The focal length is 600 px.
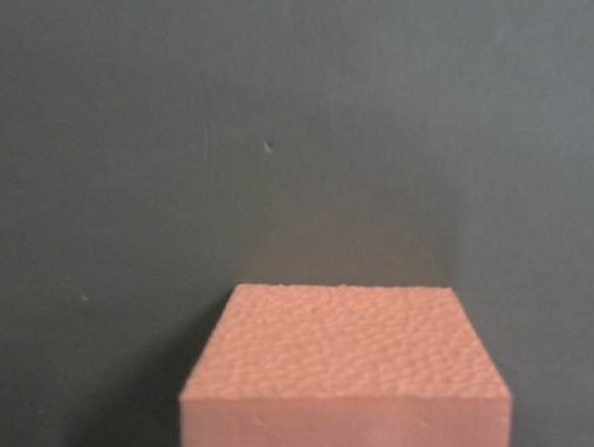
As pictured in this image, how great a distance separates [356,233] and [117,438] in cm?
9.2

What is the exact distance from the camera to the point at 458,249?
0.17 m

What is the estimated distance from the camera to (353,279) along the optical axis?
0.17 metres

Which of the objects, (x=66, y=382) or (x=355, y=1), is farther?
(x=66, y=382)

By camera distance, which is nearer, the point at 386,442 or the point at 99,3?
the point at 386,442

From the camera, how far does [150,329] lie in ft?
0.57

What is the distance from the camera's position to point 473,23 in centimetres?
15.3

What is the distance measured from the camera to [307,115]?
161mm

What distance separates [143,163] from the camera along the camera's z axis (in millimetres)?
166

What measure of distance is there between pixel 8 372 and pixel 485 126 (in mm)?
151

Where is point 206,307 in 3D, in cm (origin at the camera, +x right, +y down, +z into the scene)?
(-2.5, 2.4, 17.3)

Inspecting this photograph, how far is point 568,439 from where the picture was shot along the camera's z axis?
0.17m

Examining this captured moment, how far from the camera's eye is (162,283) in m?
0.17

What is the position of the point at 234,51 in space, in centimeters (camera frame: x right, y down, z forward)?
(-1.6, -4.5, 15.8)

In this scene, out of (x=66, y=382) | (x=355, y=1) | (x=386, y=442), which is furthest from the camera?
(x=66, y=382)

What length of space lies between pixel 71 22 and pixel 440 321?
122mm

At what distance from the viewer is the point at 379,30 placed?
155 millimetres

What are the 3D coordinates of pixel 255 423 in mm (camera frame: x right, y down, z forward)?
(-7, 36, 113)

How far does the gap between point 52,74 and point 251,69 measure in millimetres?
53

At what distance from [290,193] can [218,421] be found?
6.9 cm

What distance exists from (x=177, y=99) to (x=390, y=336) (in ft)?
0.27

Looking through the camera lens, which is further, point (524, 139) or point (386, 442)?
point (524, 139)

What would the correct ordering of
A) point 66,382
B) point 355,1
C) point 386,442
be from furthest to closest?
point 66,382, point 355,1, point 386,442
